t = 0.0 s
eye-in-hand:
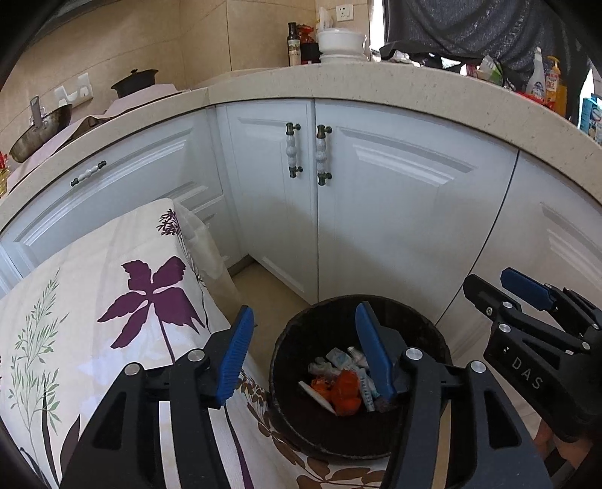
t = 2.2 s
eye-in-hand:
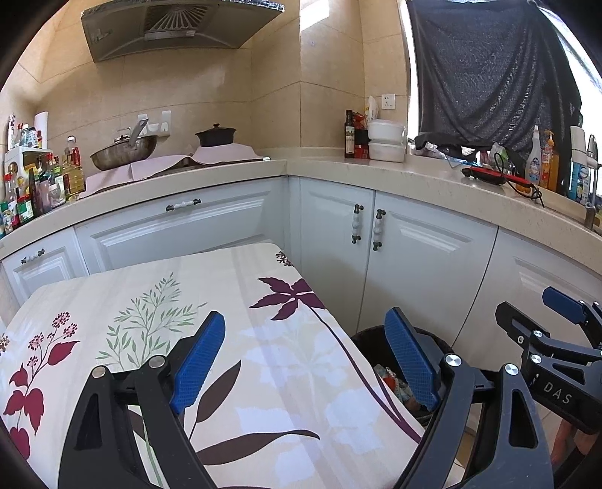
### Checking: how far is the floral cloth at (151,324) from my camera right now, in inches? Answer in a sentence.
In this image, the depth of the floral cloth at (151,324) is roughly 11.1 inches.

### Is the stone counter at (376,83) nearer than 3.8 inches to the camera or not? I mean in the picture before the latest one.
No

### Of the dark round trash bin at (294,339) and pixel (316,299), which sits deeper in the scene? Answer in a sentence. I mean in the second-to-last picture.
Of the pair the dark round trash bin at (294,339) and pixel (316,299), the one farther out is pixel (316,299).

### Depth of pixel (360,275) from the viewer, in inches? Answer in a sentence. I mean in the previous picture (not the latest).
Pixel (360,275) is at a depth of 20.4 inches.

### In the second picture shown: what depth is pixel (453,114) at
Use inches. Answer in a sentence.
The depth of pixel (453,114) is 30.1 inches.

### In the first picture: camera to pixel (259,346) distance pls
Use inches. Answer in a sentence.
Seen from the camera, pixel (259,346) lies at a depth of 28.8 inches.

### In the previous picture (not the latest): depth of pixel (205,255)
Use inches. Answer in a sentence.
From where the picture was taken, pixel (205,255) is about 17.7 inches away.

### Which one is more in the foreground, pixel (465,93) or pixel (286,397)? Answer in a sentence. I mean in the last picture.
From the camera's viewpoint, the closer of pixel (465,93) and pixel (286,397) is pixel (286,397).

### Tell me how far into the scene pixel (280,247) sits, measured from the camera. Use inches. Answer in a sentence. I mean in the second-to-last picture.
From where the picture was taken, pixel (280,247) is about 28.8 inches away.

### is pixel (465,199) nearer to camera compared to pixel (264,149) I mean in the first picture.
Yes

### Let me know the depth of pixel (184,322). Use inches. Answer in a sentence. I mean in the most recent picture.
Looking through the camera, pixel (184,322) is about 11.6 inches away.

